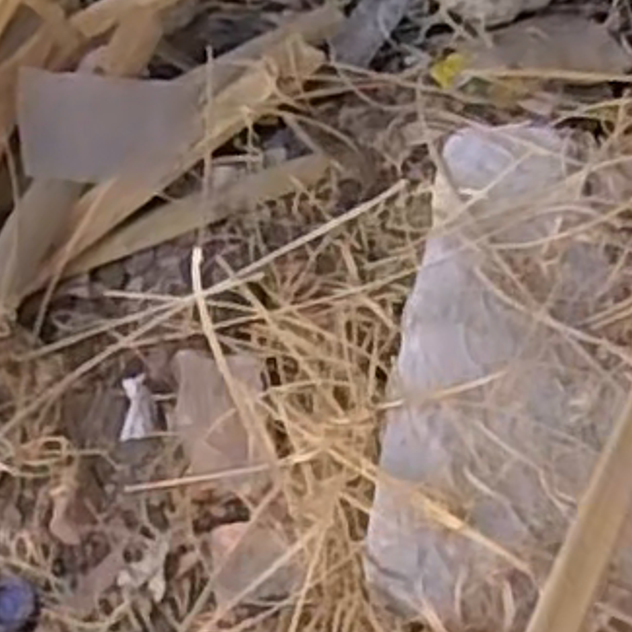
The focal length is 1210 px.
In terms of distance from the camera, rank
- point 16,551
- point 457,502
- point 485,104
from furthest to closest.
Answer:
point 485,104 → point 16,551 → point 457,502

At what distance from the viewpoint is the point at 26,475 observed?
0.815m

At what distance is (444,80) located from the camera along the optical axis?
103.7 centimetres

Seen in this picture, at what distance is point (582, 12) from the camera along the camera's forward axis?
106.8 cm

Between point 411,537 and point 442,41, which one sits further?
point 442,41

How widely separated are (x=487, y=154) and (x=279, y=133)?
0.208 metres

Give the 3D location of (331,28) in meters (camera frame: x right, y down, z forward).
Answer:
(0.014, -0.254, 1.068)

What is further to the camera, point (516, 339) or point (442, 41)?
point (442, 41)

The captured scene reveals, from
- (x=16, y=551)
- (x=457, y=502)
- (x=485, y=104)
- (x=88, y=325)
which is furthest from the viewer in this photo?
(x=485, y=104)

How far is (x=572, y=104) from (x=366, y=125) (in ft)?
0.552

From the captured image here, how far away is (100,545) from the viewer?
0.805 meters

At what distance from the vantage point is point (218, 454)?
0.834 meters

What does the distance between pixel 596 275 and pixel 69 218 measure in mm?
389

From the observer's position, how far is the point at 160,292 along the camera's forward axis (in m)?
0.928

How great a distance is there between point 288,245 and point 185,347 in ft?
0.357

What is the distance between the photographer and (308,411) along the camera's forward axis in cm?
81.2

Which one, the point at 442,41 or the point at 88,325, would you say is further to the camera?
the point at 442,41

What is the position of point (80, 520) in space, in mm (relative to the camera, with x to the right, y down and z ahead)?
(-157, 137, 812)

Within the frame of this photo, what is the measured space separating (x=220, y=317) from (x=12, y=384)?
6.20 inches

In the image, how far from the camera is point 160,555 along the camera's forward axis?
31.37 inches

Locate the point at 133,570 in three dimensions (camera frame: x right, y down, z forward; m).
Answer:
(-0.119, 0.166, 0.791)

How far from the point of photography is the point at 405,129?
3.148ft

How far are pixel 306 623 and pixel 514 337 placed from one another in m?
0.221
